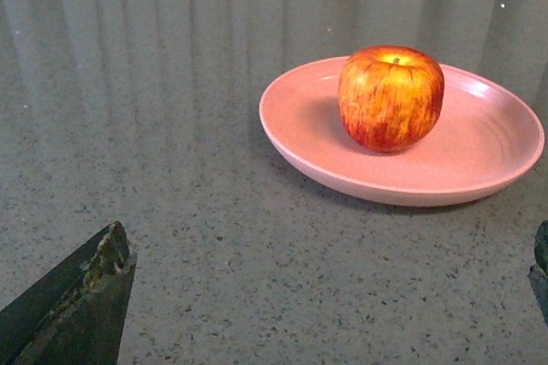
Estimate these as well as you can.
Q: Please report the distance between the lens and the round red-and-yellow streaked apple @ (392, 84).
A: 29.3 centimeters
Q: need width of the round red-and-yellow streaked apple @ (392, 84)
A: 6.6 centimeters
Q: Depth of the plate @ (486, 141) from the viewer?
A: 34.2 centimeters
